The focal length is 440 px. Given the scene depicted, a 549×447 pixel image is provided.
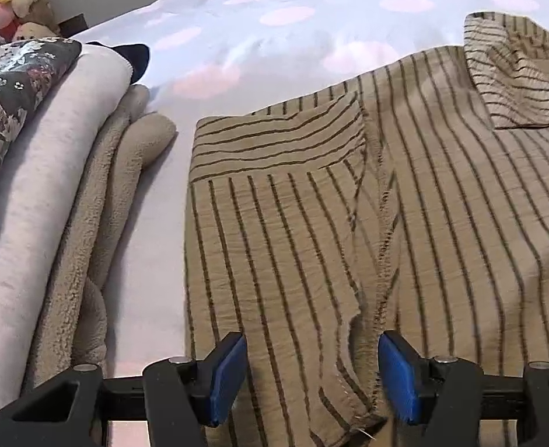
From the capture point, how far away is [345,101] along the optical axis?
0.29 m

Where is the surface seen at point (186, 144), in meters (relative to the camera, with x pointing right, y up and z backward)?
(-0.064, 0.058, -0.310)

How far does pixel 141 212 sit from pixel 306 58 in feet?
0.70

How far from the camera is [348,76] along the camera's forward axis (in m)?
0.34

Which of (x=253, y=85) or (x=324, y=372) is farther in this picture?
(x=253, y=85)

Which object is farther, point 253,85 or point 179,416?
point 253,85

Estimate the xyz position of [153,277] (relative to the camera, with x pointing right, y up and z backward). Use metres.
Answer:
(-0.064, -0.028, -0.223)

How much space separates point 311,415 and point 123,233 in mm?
162

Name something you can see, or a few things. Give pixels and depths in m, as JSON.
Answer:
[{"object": "polka-dot duvet", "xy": [290, 17], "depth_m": 0.483}, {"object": "tan striped shirt", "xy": [517, 222], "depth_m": 0.186}]

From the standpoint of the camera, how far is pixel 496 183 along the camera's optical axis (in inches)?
8.21

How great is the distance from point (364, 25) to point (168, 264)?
13.23 inches

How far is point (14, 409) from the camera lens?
72 mm

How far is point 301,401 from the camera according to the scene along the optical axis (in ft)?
0.50

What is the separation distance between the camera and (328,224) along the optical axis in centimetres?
21.5

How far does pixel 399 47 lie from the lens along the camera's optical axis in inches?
14.27

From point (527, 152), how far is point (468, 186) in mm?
49

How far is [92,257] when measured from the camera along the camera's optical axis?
0.698ft

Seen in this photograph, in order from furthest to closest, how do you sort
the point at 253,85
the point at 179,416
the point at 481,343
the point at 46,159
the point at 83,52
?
the point at 253,85
the point at 83,52
the point at 46,159
the point at 481,343
the point at 179,416
